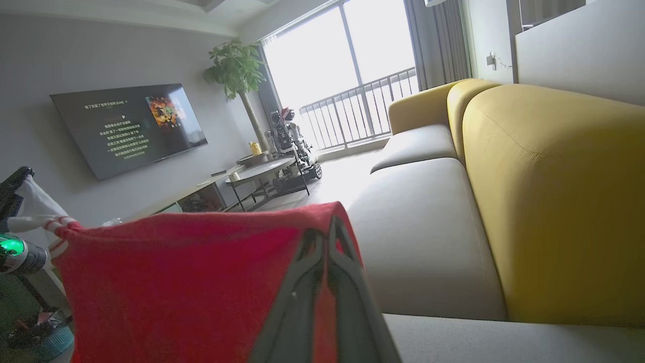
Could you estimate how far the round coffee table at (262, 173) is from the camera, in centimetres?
roughly 245.1 cm
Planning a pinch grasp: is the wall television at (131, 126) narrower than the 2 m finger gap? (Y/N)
Y
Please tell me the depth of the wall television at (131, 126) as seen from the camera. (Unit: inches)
roughly 90.5 in
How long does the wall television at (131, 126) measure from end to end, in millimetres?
roughly 1171 mm
